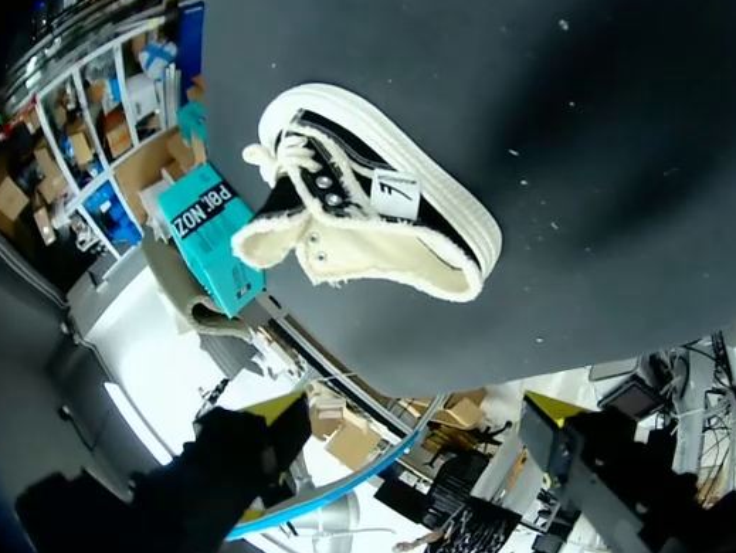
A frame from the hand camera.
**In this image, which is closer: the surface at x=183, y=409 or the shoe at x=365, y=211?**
the shoe at x=365, y=211

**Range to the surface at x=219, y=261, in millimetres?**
around 514 mm

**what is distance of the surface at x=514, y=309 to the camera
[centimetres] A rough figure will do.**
around 26 cm

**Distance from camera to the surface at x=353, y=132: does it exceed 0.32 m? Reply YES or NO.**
NO

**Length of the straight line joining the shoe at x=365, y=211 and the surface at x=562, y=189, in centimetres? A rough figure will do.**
around 13 cm

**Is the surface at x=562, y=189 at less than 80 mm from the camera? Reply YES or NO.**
NO

